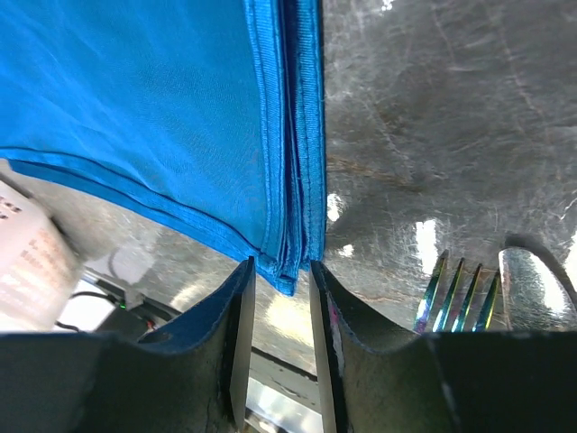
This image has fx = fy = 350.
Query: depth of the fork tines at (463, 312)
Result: ~125 mm
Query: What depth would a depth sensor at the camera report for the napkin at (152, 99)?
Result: ~131 mm
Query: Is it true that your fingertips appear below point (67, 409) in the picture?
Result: no
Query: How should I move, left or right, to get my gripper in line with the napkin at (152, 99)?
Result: left
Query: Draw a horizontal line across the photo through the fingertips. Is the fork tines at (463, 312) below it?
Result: yes
